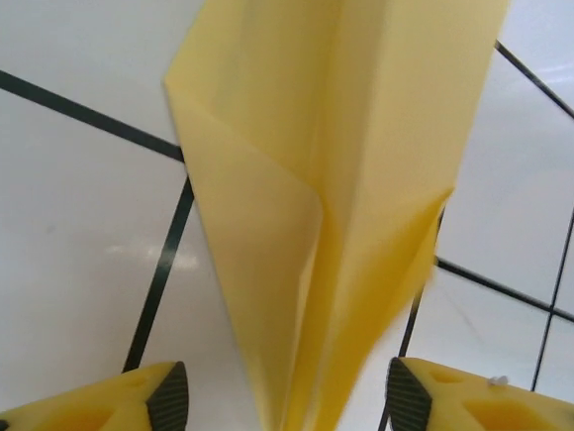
Say whether the arm needs to shift left or right to align with the yellow sheet at pixel 324,108. Tell me briefly.
The yellow sheet at pixel 324,108? right.
How much do I need to move up or down, in my own frame, to center the gripper on the yellow sheet at pixel 324,108? Tell me briefly.
A correction of 0.052 m up.
how far ahead along the gripper direction is the yellow sheet at pixel 324,108
Tell me briefly.
Still 0.069 m.
